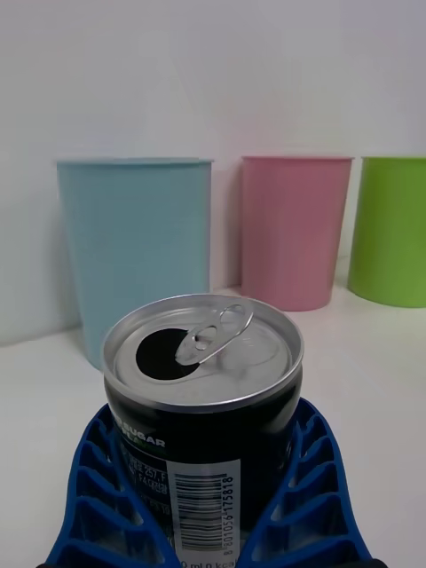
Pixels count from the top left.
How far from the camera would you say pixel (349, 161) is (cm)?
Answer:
Around 48.1 cm.
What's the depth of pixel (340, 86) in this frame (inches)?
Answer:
Pixel (340, 86) sits about 24.9 in away.
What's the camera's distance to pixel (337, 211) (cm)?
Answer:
50.0 cm or so.
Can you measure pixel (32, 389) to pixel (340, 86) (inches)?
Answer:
Roughly 27.1 in in a straight line.
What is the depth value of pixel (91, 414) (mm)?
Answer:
Roughly 328 mm from the viewpoint.
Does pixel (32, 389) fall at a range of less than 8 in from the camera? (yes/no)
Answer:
No
